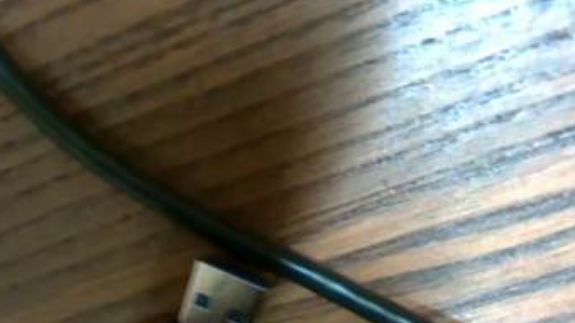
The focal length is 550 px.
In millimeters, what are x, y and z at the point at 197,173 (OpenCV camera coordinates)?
(-15, 2, 88)

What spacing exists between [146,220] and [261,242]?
0.77 inches

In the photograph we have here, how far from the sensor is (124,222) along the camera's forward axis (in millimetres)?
90

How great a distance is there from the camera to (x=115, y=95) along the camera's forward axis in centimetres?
8.6

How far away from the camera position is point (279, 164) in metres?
0.087

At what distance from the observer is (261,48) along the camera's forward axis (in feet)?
0.275

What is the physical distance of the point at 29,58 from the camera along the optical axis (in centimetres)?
8.5

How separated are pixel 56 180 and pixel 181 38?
3.2cm

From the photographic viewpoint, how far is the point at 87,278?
0.305 feet

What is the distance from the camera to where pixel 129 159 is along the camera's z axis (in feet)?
0.289

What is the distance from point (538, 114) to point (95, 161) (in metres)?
0.068

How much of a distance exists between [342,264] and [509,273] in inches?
1.07

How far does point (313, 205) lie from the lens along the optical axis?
8.9cm

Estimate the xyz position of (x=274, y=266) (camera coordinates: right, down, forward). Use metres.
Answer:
(-0.002, 0.017, 0.089)

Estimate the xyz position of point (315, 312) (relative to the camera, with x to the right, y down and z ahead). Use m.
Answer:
(0.005, 0.026, 0.092)

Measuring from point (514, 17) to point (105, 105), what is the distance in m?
0.063

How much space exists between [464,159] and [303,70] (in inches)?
1.11

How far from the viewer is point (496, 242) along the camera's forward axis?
8.9 cm
